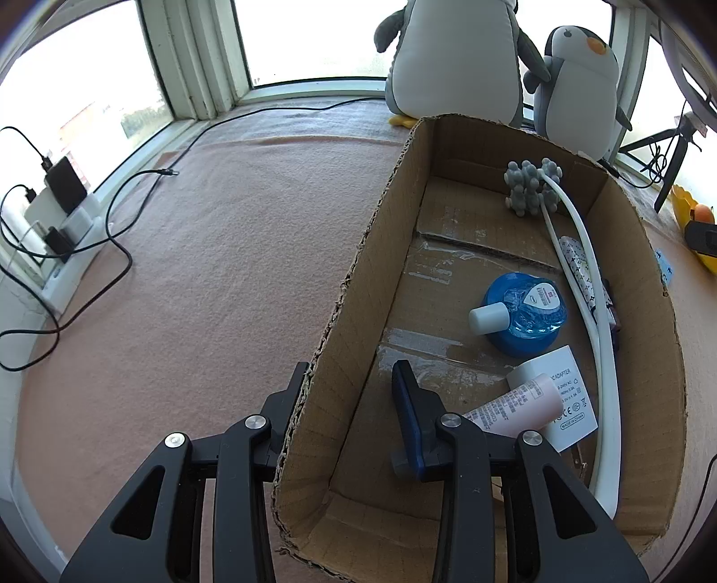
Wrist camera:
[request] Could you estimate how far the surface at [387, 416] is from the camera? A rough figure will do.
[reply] 12 centimeters
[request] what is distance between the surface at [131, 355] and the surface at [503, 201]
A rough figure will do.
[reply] 31 centimeters
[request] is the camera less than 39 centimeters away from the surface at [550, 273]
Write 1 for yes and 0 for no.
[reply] 1
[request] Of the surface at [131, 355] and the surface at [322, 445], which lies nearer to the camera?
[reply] the surface at [322, 445]
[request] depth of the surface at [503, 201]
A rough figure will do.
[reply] 20 centimeters
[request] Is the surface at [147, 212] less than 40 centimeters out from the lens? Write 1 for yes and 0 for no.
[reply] 1
